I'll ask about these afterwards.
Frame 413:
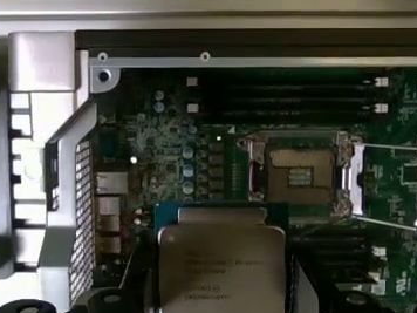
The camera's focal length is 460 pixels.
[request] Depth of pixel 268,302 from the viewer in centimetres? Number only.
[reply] 14.2
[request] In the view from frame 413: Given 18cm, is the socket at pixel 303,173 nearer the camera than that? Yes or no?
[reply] no
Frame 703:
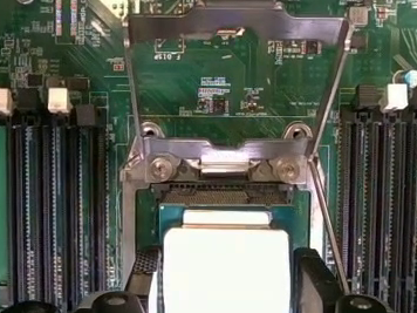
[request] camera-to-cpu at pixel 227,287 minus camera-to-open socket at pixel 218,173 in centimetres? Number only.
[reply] -2.3
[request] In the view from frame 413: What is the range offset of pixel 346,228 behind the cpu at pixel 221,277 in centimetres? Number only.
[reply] 24.9
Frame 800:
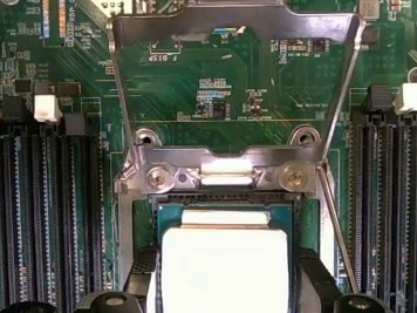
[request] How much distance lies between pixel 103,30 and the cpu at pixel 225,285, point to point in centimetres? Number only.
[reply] 9.6
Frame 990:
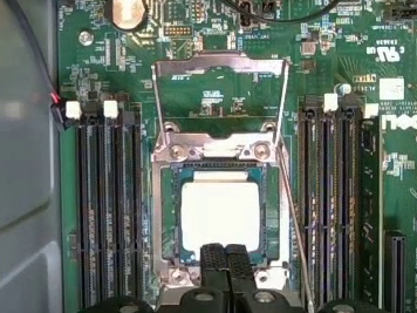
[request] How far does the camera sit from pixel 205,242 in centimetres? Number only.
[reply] 25.6
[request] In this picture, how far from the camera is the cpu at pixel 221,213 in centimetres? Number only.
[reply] 25.4
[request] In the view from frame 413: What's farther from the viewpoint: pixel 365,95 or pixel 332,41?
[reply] pixel 365,95
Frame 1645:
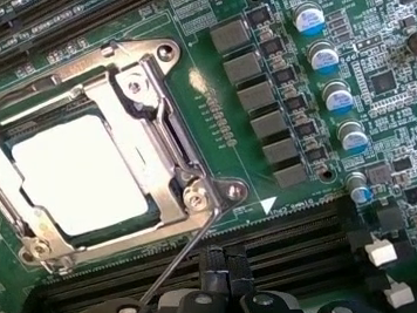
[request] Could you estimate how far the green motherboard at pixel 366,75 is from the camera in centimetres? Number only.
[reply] 14.4
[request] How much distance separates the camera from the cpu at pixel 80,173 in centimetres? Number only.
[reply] 16.2
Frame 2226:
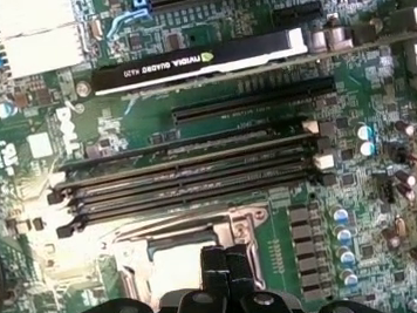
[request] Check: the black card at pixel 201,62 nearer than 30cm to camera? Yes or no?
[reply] yes
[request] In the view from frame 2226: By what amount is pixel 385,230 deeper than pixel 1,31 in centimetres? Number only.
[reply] 4.1
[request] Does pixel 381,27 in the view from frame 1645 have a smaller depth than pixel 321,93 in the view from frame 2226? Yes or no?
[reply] yes
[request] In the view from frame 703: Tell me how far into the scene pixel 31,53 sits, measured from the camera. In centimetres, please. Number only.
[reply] 16.8
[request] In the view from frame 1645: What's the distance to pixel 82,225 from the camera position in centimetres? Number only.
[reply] 17.5
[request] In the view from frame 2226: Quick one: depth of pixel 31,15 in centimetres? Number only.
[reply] 23.5
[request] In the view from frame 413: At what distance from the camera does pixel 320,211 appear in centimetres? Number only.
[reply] 38.7
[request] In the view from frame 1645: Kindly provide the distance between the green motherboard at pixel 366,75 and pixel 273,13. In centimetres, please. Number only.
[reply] 3.5
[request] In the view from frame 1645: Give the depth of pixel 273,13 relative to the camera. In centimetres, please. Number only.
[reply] 13.8
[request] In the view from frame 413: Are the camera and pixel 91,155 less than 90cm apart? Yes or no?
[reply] yes
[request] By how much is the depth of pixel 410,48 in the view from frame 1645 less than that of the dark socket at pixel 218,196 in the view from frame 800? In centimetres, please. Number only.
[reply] 2.2
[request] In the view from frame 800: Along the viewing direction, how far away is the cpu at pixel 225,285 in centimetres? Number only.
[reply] 15.5
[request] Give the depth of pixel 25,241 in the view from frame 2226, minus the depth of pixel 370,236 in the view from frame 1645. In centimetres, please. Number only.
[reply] 12.5
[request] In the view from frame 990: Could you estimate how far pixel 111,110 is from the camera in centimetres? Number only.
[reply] 24.0
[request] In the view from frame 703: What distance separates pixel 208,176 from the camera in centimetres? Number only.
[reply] 17.1
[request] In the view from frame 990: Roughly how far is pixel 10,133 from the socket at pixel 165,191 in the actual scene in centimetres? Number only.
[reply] 9.2
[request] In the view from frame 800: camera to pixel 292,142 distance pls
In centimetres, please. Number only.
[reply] 16.1
